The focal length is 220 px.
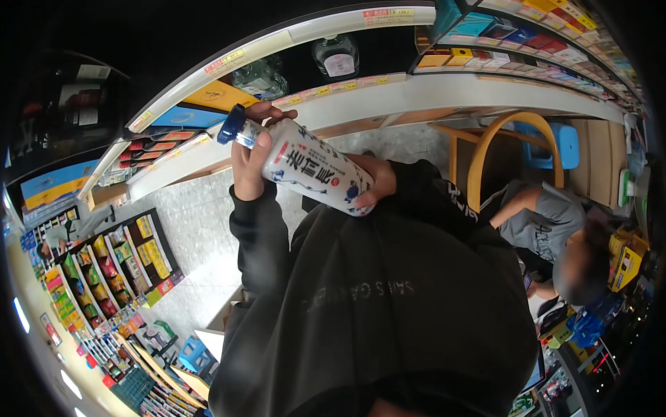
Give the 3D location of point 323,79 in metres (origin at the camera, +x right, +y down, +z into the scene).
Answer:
(-0.023, -0.310, 0.453)

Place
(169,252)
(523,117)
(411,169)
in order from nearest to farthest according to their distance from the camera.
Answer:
(411,169), (523,117), (169,252)

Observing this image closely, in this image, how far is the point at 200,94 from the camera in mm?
328

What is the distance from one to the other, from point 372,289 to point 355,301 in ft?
0.082

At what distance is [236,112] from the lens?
0.210 m

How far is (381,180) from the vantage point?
323 millimetres

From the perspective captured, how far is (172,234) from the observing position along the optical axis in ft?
5.566

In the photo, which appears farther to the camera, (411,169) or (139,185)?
(139,185)

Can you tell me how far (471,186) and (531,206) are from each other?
0.958ft

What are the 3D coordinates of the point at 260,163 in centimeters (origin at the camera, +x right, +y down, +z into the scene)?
(-8.2, -5.1, 23.2)

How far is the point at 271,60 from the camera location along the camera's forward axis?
1.302 ft

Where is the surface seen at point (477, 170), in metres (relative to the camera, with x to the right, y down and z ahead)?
(0.494, -0.129, 0.610)

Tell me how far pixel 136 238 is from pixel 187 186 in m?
0.812

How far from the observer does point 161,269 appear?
154.4 cm

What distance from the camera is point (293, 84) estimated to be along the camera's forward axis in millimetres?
469

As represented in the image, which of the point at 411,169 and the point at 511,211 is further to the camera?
the point at 511,211

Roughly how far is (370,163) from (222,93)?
343 mm

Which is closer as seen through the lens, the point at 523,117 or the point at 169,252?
the point at 523,117

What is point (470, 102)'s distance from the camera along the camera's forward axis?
470 millimetres

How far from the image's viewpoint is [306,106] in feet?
1.675

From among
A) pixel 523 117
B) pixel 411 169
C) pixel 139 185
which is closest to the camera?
pixel 411 169

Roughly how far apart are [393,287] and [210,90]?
1.520 feet

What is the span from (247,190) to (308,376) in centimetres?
21.5
